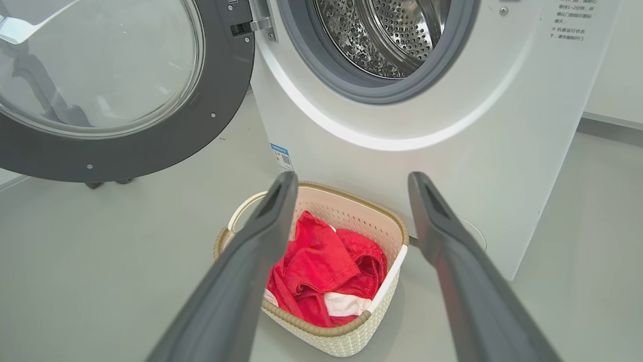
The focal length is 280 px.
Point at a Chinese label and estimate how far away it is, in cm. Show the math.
Position in the image: (575, 8)
Edges: (555, 9), (592, 17)
Size in pixels = sqrt((592 - 555)**2 + (17 - 9)**2) = 38 px
Physical size ~ 3.3 cm
Depth = focal length * physical size / size in pixels = 280 * 3.3 / 38 = 24.3 cm
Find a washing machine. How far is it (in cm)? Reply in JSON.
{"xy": [453, 101], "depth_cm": 38.9}
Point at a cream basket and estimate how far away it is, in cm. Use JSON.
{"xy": [348, 211], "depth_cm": 54.0}
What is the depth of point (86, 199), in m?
0.890
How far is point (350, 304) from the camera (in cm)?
46.9
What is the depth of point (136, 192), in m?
0.903
